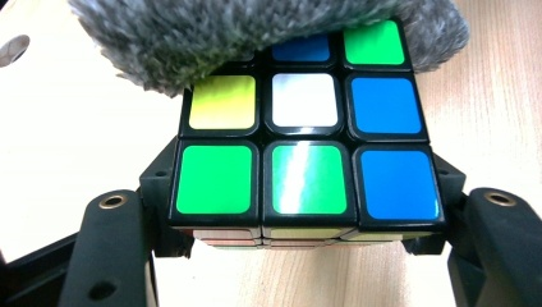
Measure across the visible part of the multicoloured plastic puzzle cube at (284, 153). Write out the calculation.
Real span ≈ 6.7 cm
Edges: (174, 176), (424, 124)
Span in pixels = √((424 - 174)² + (176 - 124)²) = 255 px
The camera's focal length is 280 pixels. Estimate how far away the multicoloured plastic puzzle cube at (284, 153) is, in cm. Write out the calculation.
Depth = focal length × real span / span in pixels = 280 × 6.7 / 255 = 7.4 cm
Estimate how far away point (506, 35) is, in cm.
17.8
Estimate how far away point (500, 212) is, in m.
0.064
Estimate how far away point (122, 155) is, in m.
0.217
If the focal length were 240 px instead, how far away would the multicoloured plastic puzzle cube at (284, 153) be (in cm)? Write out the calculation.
Depth = focal length × real span / span in pixels = 240 × 6.7 / 255 = 6.3 cm
